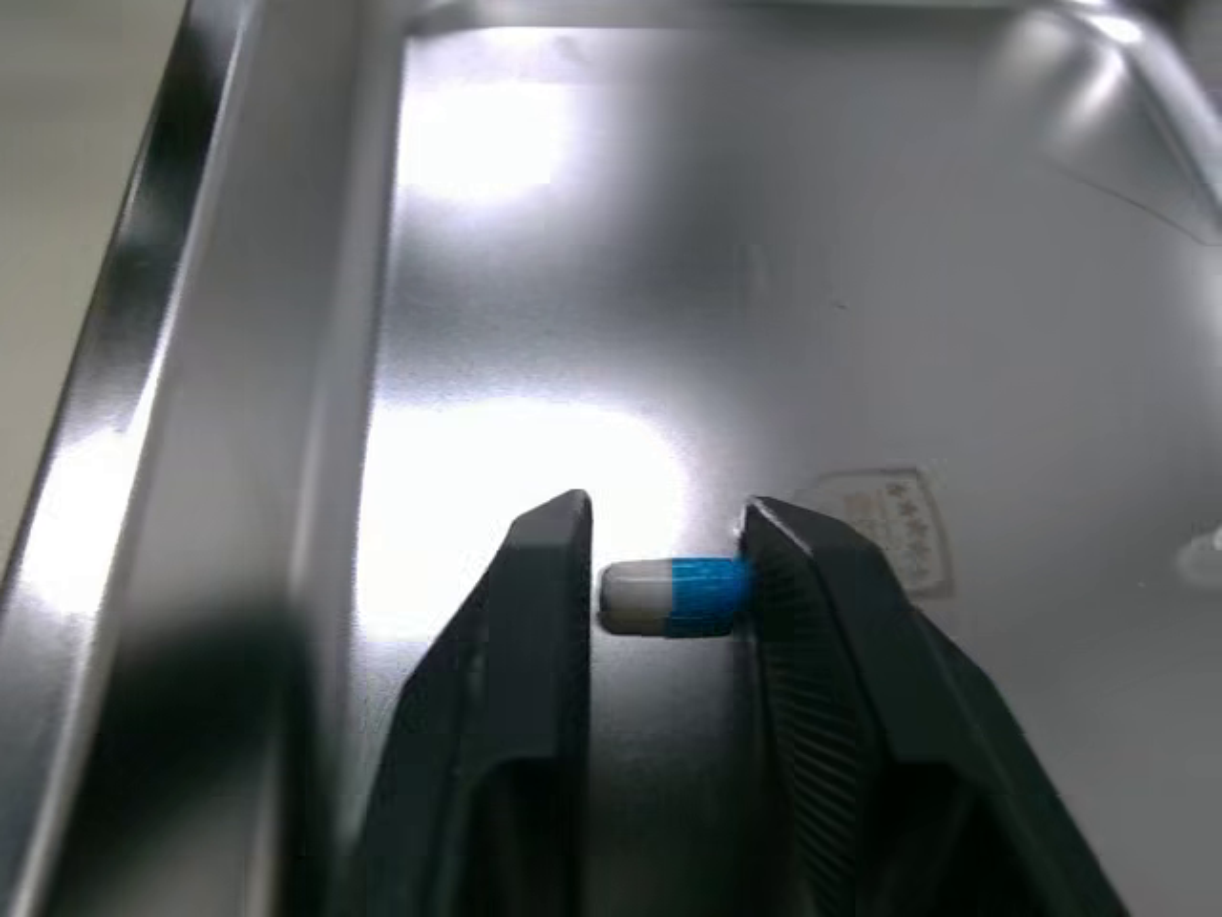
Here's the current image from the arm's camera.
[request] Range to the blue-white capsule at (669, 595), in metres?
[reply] 0.097 metres
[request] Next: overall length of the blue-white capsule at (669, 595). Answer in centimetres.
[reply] 1.9 centimetres
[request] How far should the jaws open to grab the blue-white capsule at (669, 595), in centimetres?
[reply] 1.0 centimetres
